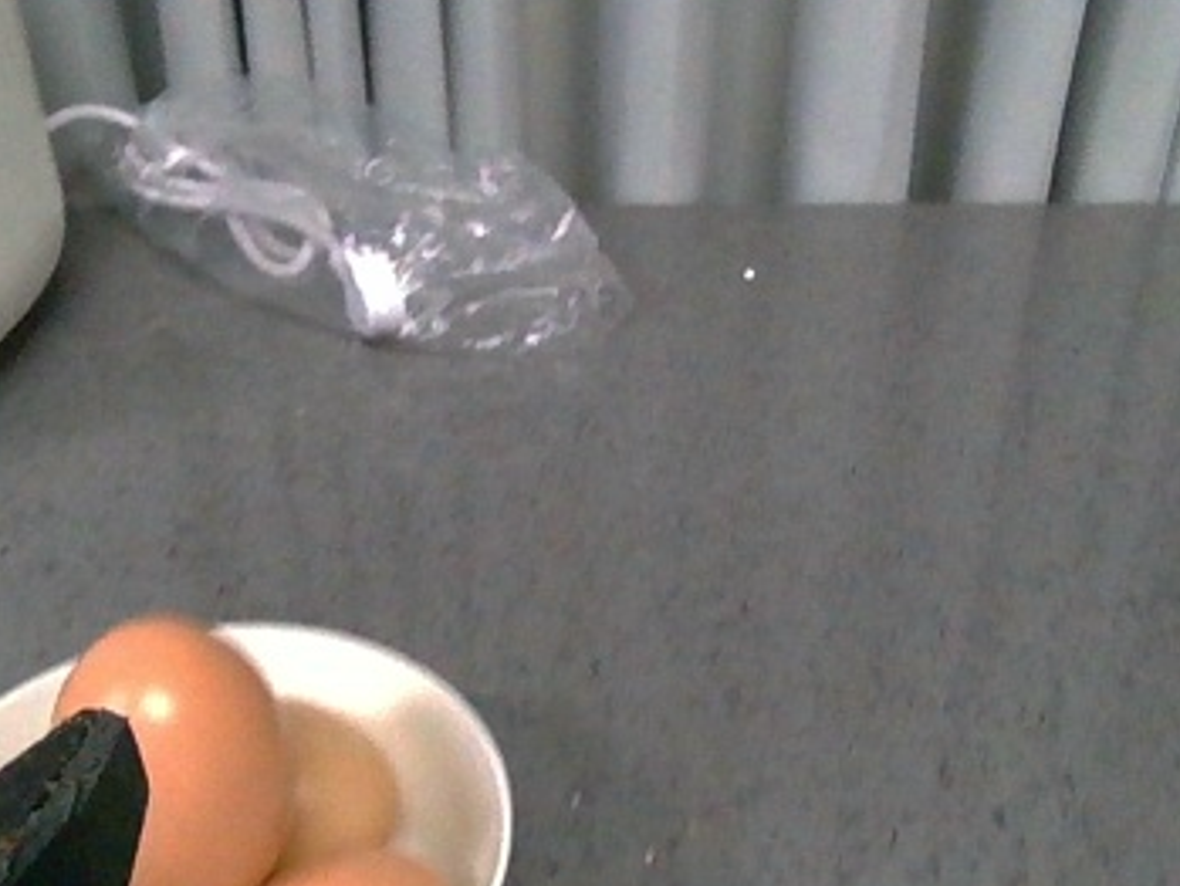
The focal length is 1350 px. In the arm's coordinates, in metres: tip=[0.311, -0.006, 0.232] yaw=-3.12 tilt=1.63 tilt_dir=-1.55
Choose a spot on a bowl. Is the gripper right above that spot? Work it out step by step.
Bowl: pixel (441, 809)
Spot straight below the gripper: below the image
Gap right in the image ≈ -0.037 m
Gap up in the image ≈ 0.133 m
Image right, in the arm's axes = (cos(yaw), sin(yaw)) = (cos(-3.12), sin(-3.12)) = (-1.000, -0.022)
Image up, in the arm's axes = (-sin(yaw), cos(yaw)) = (0.022, -1.000)
Move = gap right × image right + gap up × image up = -0.037 × (-1.000, -0.022) + 0.133 × (0.022, -1.000) = (0.040, -0.132) m
Target = tip + move = (0.311, -0.006) + (0.040, -0.132) = (0.351, -0.138) m
Distance to move = √(0.040² + (-0.132)²) = 0.138 m
Lined up (within 0.02 m)? 0.138 ≥ 0.02, so no
